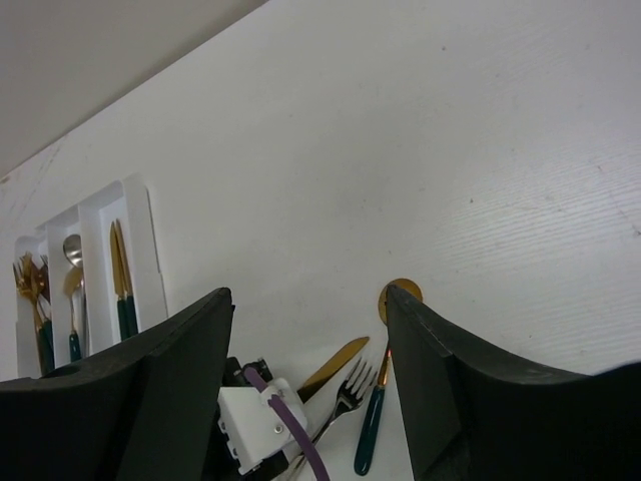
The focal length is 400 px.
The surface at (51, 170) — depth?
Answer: Roughly 65.5 cm.
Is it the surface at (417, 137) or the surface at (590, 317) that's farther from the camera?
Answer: The surface at (417, 137) is farther.
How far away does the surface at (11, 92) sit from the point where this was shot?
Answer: It's roughly 53.9 cm from the lens.
